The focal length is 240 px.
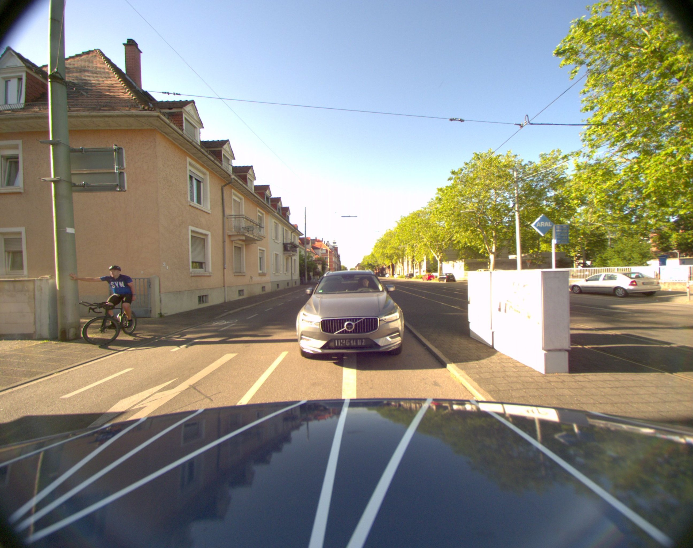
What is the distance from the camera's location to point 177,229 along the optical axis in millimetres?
10292

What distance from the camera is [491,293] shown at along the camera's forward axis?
436cm

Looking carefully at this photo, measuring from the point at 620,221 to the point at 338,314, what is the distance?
60.8 m

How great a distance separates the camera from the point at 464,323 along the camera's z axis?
730cm

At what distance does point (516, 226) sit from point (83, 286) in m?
33.9

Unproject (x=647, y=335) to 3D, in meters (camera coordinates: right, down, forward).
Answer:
(6.71, 1.32, 5.44)

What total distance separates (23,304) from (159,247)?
3.97 meters

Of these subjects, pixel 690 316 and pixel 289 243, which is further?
pixel 289 243

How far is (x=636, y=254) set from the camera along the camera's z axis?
20.2 metres

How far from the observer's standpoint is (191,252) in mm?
11423

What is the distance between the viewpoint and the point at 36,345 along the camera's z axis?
5.79 m

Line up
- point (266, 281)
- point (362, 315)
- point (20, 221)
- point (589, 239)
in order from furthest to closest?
point (589, 239)
point (266, 281)
point (20, 221)
point (362, 315)

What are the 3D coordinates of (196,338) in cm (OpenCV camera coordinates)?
(-435, 177, 697)

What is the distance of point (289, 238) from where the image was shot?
95.8 feet

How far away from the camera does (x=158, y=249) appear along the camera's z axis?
30.5 ft

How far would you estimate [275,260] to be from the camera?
23.9 metres

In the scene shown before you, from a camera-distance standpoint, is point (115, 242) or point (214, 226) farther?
point (214, 226)

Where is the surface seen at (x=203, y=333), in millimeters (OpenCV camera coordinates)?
(-4535, 1770, 7627)

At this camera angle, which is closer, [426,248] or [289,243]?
[289,243]

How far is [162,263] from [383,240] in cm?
7061

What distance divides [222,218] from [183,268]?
175 inches

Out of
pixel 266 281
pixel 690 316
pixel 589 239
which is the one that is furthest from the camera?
pixel 589 239

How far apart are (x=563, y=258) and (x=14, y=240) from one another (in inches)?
2310
